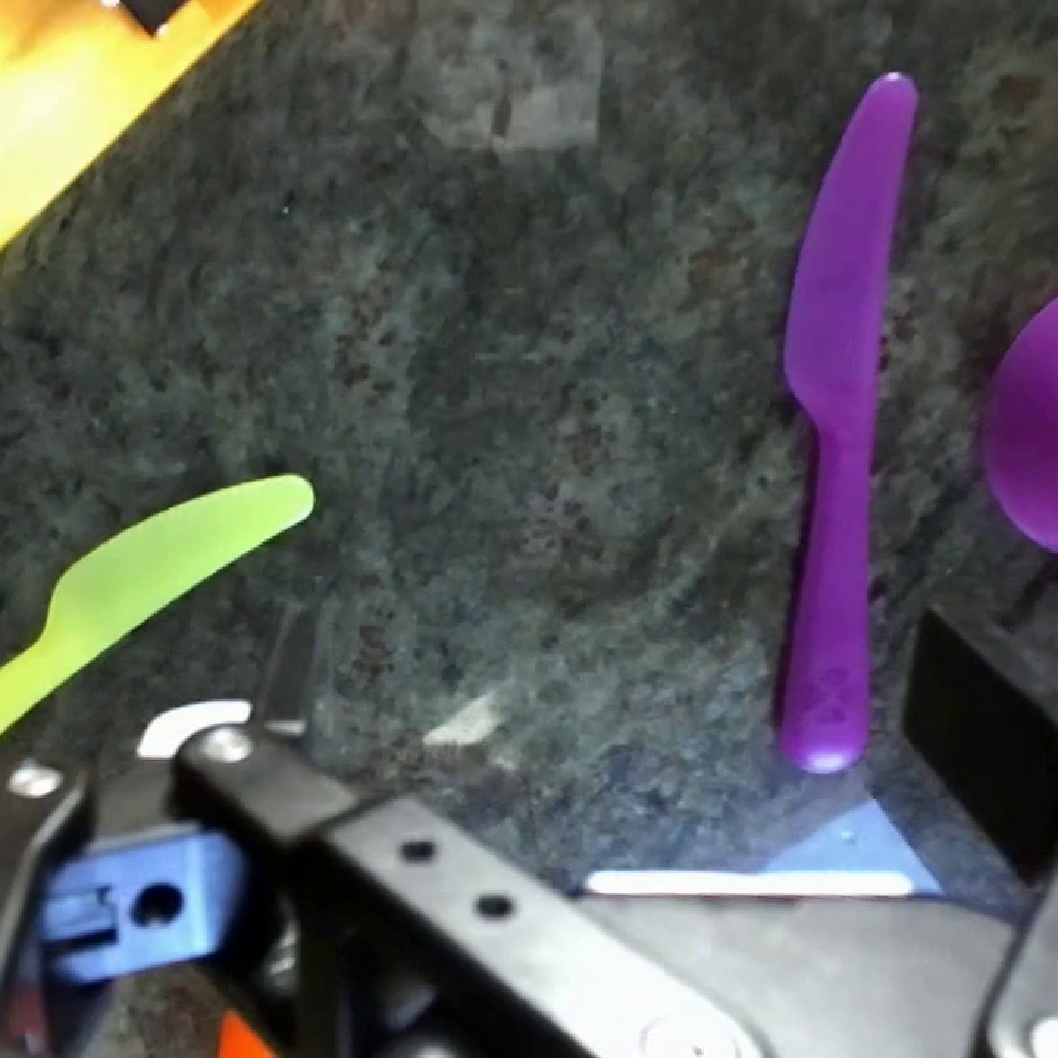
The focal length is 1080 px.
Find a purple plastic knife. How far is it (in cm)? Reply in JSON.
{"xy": [833, 328], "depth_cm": 26.1}
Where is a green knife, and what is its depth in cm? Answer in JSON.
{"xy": [193, 538], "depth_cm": 27.9}
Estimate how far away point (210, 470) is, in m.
0.28
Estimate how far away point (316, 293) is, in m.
0.26
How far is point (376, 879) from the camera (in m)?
0.09
